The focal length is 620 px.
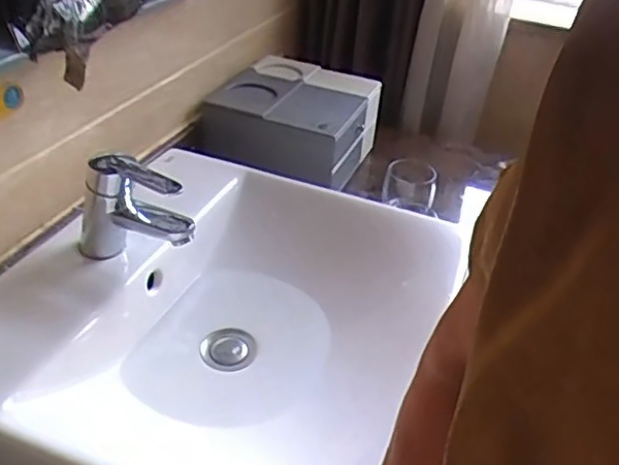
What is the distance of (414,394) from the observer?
15.20 inches

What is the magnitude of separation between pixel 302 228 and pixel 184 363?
0.674 ft

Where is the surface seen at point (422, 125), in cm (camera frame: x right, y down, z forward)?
(20.4, -19.3, 112.4)

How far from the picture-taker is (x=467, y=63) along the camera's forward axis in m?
1.07

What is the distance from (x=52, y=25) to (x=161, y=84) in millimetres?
230

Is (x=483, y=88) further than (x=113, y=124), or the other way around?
(x=483, y=88)

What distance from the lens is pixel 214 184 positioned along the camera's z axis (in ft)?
2.60

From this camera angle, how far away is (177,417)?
58.0 centimetres

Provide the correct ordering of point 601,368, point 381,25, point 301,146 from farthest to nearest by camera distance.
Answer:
point 381,25, point 301,146, point 601,368

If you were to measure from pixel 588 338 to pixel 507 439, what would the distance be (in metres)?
0.05

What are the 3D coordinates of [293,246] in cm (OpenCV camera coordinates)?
(-1.8, 1.6, 72.2)

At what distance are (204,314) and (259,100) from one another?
331 millimetres

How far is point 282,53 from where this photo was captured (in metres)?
0.99

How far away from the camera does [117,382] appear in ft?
1.91

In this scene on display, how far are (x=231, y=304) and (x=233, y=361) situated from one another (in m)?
0.07

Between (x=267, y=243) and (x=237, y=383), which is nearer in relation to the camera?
(x=237, y=383)

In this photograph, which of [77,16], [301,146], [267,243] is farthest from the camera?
[301,146]

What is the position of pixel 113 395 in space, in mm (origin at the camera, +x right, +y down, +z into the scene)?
(-178, 148, 571)

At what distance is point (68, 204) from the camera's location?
732 mm

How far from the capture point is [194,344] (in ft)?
2.13

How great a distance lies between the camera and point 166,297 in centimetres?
65.9

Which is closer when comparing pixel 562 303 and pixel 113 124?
pixel 562 303

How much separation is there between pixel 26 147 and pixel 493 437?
546 millimetres
